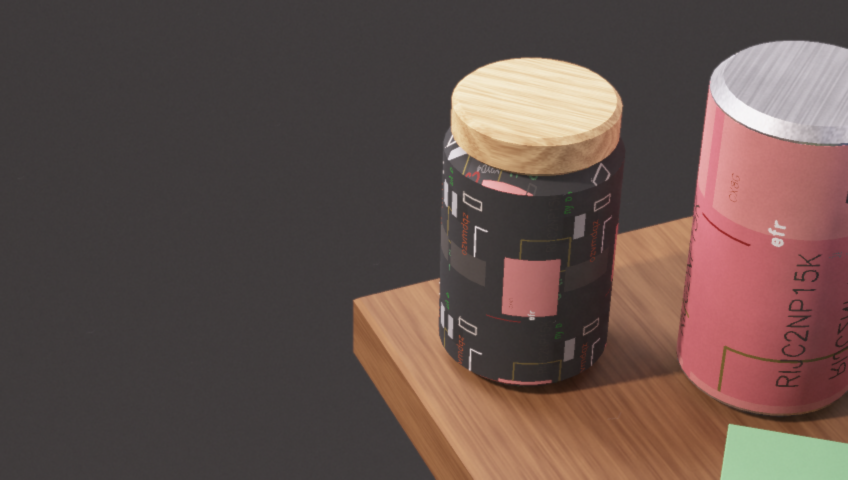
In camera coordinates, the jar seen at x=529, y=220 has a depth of 59 centimetres.
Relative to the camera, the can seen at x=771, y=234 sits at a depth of 58 centimetres.
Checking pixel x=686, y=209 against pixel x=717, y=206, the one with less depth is pixel x=717, y=206.
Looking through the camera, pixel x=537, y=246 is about 59 centimetres away.
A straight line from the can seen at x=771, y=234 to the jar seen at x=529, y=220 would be 8 centimetres long.
